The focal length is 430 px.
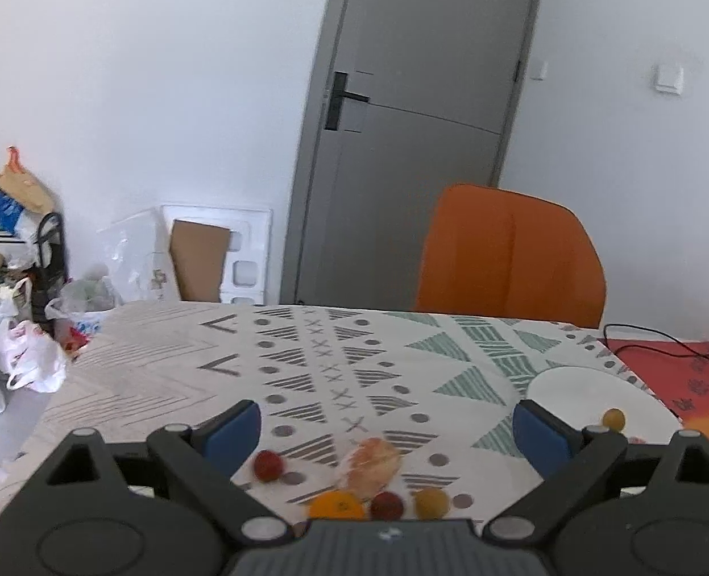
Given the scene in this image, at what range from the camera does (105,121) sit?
137.6 centimetres

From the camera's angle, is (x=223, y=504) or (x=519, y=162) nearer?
(x=223, y=504)

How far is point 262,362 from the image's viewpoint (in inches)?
16.73

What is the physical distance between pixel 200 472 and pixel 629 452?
0.094 m

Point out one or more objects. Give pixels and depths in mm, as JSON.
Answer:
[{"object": "patterned tabletop", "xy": [165, 369], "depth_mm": 384}]

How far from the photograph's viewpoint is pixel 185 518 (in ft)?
0.191

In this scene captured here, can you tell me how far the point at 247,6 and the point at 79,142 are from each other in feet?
2.751

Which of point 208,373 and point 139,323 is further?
point 139,323

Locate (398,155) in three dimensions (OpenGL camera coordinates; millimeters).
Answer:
(174, 540, -1666)

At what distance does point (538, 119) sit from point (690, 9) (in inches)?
32.47

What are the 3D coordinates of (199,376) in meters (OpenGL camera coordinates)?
(-0.150, -0.083, -0.385)

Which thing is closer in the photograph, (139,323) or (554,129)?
(139,323)

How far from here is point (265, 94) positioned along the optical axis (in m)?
1.477

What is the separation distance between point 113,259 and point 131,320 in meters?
1.184

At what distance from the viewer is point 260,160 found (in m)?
1.580

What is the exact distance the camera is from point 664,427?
14.06 inches

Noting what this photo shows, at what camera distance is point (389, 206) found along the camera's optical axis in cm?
174.7

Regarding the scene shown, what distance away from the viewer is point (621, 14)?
0.995m
